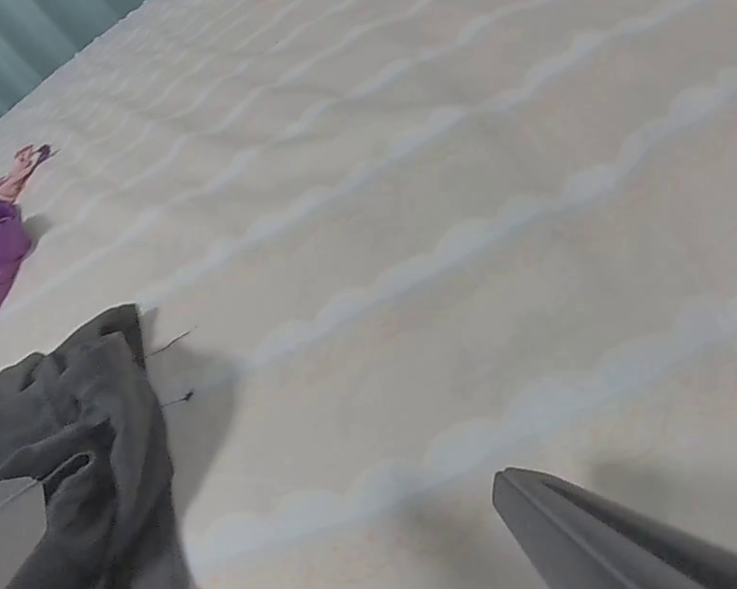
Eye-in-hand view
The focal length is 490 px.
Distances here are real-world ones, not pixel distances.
What is the Euclidean distance between pixel 420,217 and pixel 565,330? Reply in plain English.
=> The direct distance between pixel 420,217 and pixel 565,330 works out to 8.4cm.
What is the Euclidean distance between pixel 381,254 and pixel 452,448? Reply in plain English.
=> The direct distance between pixel 381,254 and pixel 452,448 works out to 9.1cm.
What is the Euclidean distance between pixel 111,574 and pixel 453,241? Reply in plain English.
=> The direct distance between pixel 111,574 and pixel 453,241 works out to 18.5cm.
Could you estimate how far pixel 152,280 is from the camera? Reply in plain English.
=> The distance between the lens and pixel 152,280 is 28.1cm.
From where this photo was taken, how far away is pixel 565,330? Reply in plain English.
=> Looking through the camera, pixel 565,330 is about 16.2cm away.
